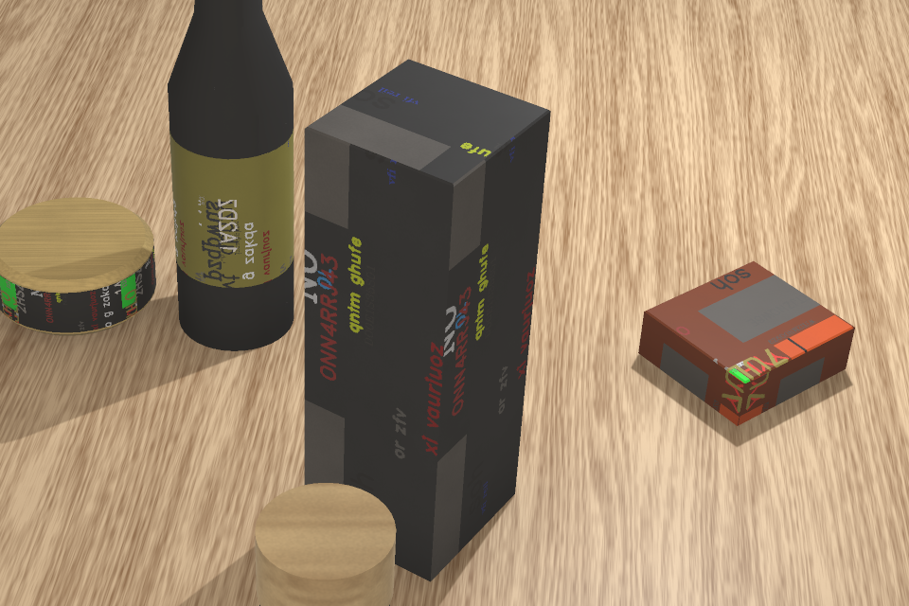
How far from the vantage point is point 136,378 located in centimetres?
89.9

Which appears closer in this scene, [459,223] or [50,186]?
[459,223]

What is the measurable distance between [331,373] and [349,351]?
18mm

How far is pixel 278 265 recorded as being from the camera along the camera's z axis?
903 mm

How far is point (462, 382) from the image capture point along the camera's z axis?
2.440 feet

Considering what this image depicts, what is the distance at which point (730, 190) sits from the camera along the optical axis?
42.12 inches

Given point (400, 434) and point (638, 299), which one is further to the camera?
point (638, 299)

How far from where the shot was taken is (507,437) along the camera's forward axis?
0.809 meters

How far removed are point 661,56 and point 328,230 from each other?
53.5 cm

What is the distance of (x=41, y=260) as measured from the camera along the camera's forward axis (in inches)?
36.07

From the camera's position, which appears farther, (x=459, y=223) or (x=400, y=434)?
(x=400, y=434)

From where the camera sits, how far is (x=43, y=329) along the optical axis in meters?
0.918

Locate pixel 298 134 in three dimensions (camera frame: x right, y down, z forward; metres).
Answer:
(-0.095, -0.103, 1.097)

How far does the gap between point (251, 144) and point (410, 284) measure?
0.176 meters

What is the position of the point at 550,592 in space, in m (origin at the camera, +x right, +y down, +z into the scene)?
(0.042, 0.127, 0.793)

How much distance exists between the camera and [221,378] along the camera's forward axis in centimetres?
90.2

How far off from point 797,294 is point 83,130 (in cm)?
44.3

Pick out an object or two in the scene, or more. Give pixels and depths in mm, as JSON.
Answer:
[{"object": "box", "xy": [421, 300], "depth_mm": 710}]
